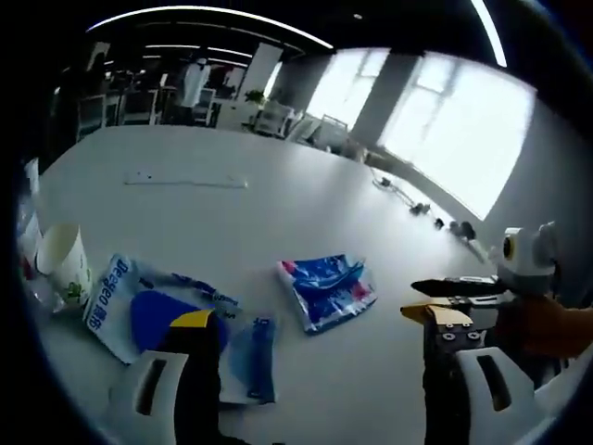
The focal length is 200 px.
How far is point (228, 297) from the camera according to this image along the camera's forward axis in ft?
0.663

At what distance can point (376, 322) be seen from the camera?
10.09 inches

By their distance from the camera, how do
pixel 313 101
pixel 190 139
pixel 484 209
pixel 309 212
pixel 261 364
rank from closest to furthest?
1. pixel 261 364
2. pixel 309 212
3. pixel 190 139
4. pixel 484 209
5. pixel 313 101

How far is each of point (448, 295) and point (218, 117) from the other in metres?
3.210

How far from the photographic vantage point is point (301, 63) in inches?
161.94

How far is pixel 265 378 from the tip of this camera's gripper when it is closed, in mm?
86

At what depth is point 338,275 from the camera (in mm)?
267

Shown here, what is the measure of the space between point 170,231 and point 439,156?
246.0cm

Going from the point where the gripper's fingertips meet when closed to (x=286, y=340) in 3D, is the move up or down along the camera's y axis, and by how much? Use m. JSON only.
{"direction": "down", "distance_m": 0.072}

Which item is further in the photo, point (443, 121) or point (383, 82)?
point (383, 82)

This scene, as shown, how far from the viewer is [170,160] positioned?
0.393m

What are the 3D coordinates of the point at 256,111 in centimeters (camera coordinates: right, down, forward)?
(-95.6, -188.0, 265.2)

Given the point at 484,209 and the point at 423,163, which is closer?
the point at 484,209

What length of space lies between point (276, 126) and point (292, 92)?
254.7 centimetres

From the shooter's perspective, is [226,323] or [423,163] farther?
[423,163]

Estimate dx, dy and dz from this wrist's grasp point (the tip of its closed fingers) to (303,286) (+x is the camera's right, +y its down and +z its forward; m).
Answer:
(-0.012, 0.016, 0.096)

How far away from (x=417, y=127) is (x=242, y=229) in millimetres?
2592

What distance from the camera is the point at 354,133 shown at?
2.936 m

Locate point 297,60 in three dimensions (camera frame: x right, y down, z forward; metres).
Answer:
(-0.530, -4.974, 4.223)

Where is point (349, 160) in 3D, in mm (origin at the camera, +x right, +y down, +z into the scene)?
(225, -449, 1234)

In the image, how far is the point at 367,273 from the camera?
0.965ft

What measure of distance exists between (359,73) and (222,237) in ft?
13.024

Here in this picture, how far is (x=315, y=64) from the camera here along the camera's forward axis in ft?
12.098

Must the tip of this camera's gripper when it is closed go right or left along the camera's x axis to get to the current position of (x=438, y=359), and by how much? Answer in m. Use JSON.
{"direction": "right", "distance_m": 0.053}

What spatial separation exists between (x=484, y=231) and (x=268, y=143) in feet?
6.593

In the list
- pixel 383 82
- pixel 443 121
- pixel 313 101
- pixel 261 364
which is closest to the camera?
pixel 261 364

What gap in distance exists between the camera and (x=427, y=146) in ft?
6.446
